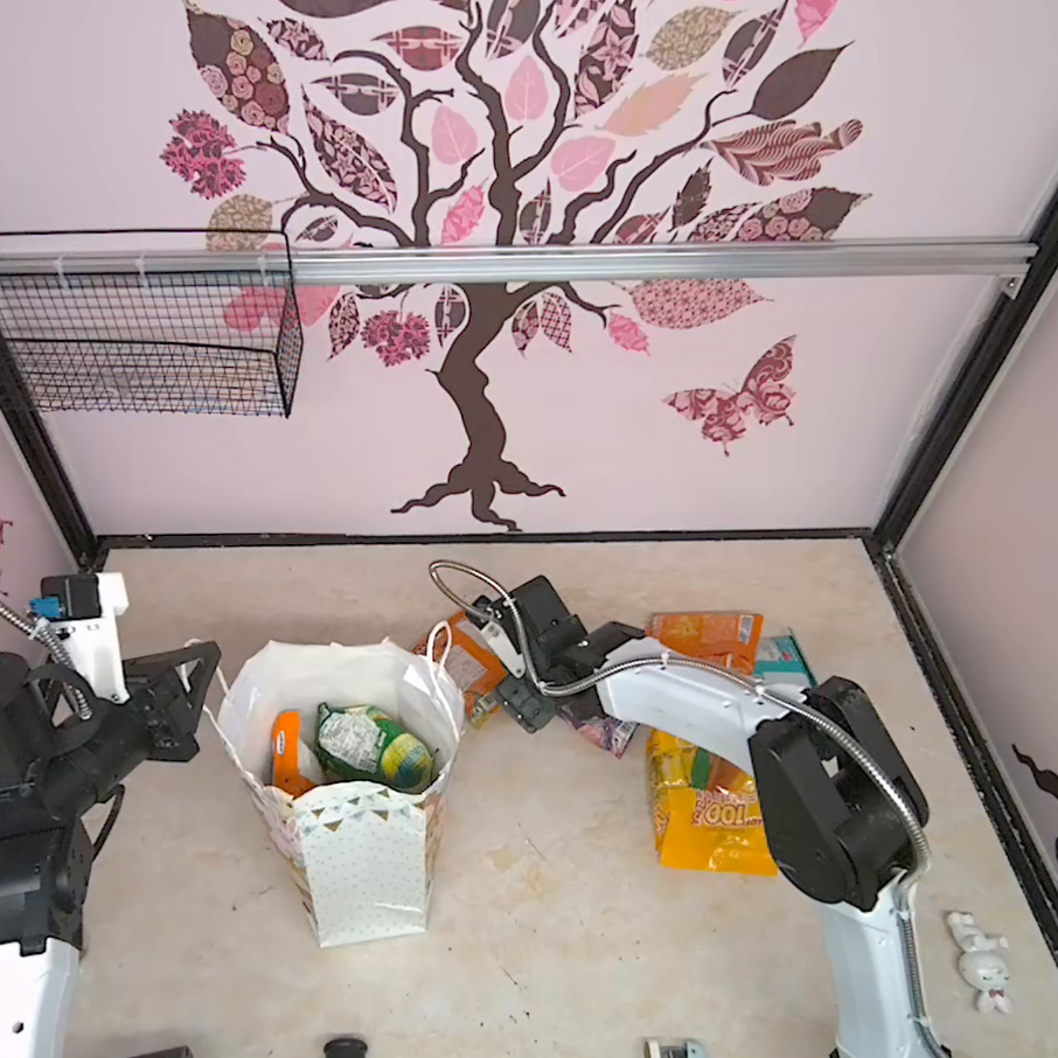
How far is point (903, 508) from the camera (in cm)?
121.4
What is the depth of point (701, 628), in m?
1.08
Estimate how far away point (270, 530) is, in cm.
126.8
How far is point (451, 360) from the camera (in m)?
1.07
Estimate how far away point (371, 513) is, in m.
1.24
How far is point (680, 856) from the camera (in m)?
0.91
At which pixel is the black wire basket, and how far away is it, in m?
(62, 334), 0.974 m
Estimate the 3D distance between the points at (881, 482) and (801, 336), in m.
0.31
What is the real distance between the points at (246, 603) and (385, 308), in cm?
43.1
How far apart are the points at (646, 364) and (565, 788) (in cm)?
54.1
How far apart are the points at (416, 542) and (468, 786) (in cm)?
39.6
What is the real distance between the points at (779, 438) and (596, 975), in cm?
75.8
